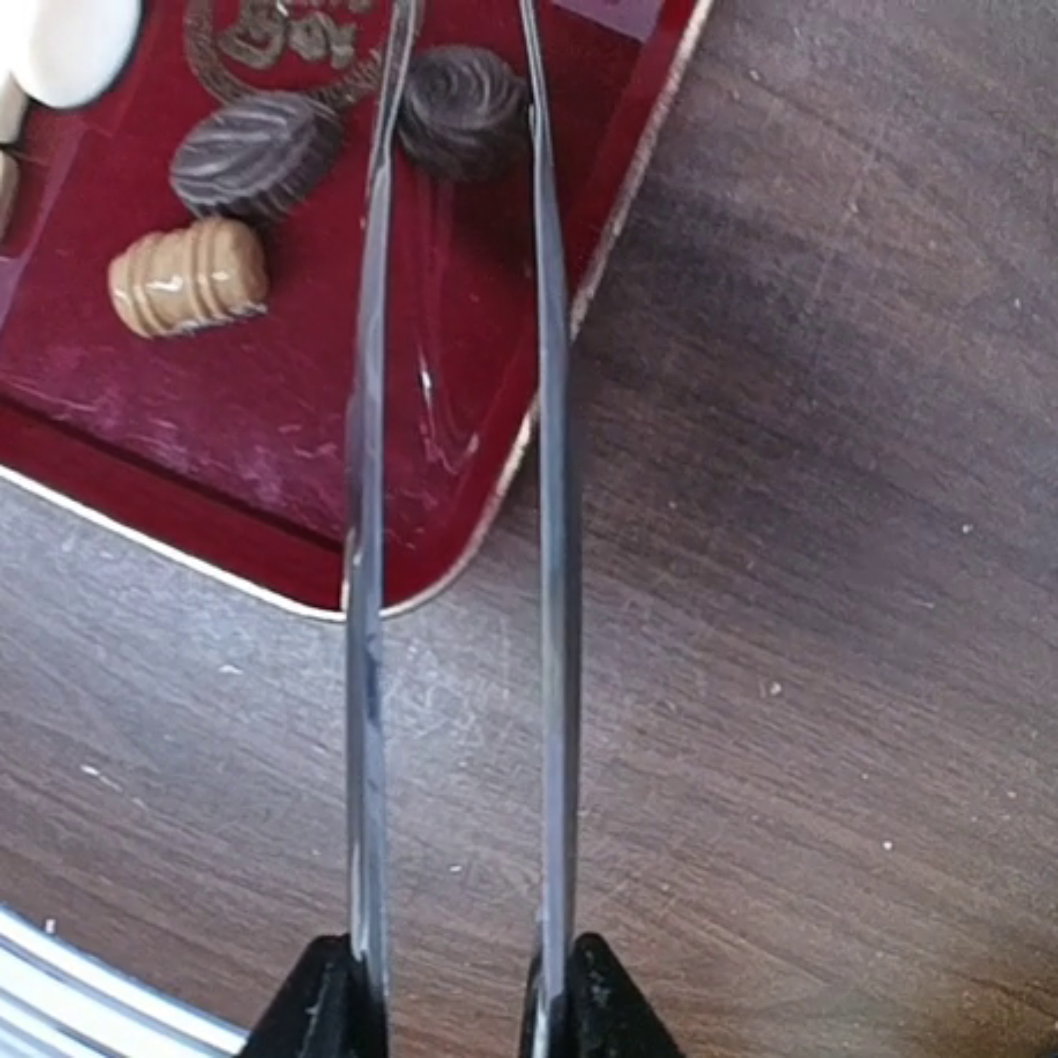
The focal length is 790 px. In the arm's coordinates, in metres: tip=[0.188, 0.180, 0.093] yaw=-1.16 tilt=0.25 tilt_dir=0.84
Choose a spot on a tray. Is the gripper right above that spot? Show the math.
Tray: at (195, 444)
Where the gripper would land: (495, 716)
Offset right in the image: about -0.065 m
Offset up in the image: about 0.063 m
Image right, in the arm's axes = (cos(yaw), sin(yaw)) = (cos(-1.16), sin(-1.16)) = (0.399, -0.917)
Image up, in the arm's axes = (-sin(yaw), cos(yaw)) = (0.917, 0.399)
Move = offset right * image right + offset up * image up = -0.065 * (0.399, -0.917) + 0.063 * (0.917, 0.399) = (0.032, 0.085) m
New position = tip + move = (0.188, 0.180) + (0.032, 0.085) = (0.220, 0.265) m
Length of the move = sqrt(0.032^2 + 0.085^2) = 0.091 m
Lined up (within 0.02 m)? 0.091 >= 0.02, so no
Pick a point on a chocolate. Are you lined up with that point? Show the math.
Chocolate: at (266, 148)
Where the gripper would land: (495, 716)
Offset right in the image: about -0.041 m
Offset up in the image: about 0.123 m
Image right, in the arm's axes = (cos(yaw), sin(yaw)) = (cos(-1.16), sin(-1.16)) = (0.399, -0.917)
Image up, in the arm's axes = (-sin(yaw), cos(yaw)) = (0.917, 0.399)
Move = offset right * image right + offset up * image up = -0.041 * (0.399, -0.917) + 0.123 * (0.917, 0.399) = (0.096, 0.087) m
New position = tip + move = (0.188, 0.180) + (0.096, 0.087) = (0.284, 0.267) m
Length of the move = sqrt(0.096^2 + 0.087^2) = 0.130 m
Lined up (within 0.02 m)? 0.130 >= 0.02, so no
